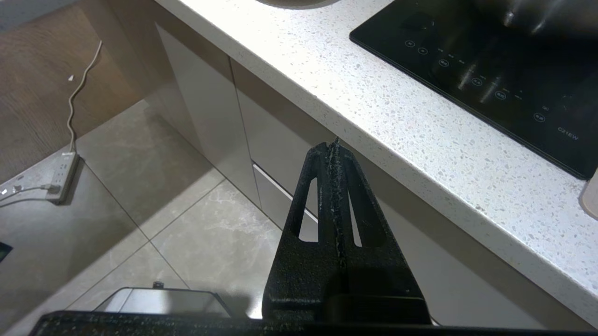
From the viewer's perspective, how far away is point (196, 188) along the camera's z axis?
119.5 centimetres

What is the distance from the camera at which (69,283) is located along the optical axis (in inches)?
39.50

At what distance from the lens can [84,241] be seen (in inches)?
42.27

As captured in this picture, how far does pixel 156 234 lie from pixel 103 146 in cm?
48.6

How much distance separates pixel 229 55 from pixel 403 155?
276 mm

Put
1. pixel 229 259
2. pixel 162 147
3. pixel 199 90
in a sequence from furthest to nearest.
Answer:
1. pixel 162 147
2. pixel 229 259
3. pixel 199 90

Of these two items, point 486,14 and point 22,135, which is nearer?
point 486,14

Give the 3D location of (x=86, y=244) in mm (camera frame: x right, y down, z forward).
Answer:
(-767, 276, 1068)

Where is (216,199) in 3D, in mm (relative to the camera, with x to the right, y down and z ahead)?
(-328, 125, 1175)

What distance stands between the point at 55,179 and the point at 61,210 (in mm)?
127

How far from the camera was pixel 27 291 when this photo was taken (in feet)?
3.226

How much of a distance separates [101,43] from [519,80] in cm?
133.9

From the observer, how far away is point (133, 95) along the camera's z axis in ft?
4.521

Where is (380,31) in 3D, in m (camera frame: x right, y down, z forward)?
(0.106, -0.179, 0.394)

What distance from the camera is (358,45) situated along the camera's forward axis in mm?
387

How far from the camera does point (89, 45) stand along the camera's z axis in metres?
1.115

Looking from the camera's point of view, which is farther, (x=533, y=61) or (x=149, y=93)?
(x=149, y=93)

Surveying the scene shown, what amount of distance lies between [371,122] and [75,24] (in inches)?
47.23

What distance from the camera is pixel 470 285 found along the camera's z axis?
0.397 m

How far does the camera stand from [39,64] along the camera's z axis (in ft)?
3.385

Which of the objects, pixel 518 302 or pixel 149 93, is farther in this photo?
pixel 149 93

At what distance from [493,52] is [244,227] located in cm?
94.7

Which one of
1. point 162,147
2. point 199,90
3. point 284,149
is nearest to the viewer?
point 284,149
